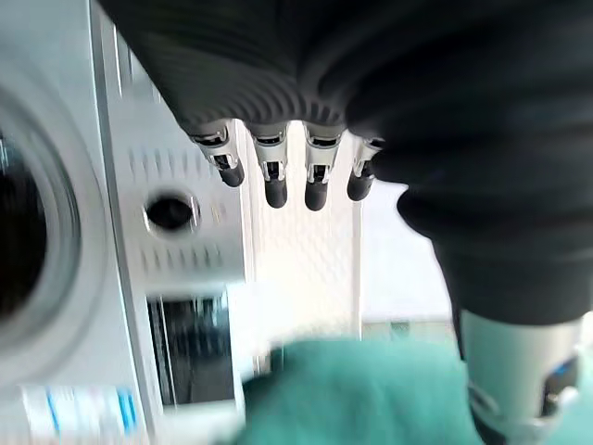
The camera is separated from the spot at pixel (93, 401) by 35.6 cm.
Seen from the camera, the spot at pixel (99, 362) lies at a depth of 34.3 cm.
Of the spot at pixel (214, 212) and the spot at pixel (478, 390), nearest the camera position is the spot at pixel (478, 390).
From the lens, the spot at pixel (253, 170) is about 35.1 cm away.
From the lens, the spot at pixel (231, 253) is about 32.3 cm away.
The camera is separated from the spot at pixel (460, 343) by 9.5 cm.
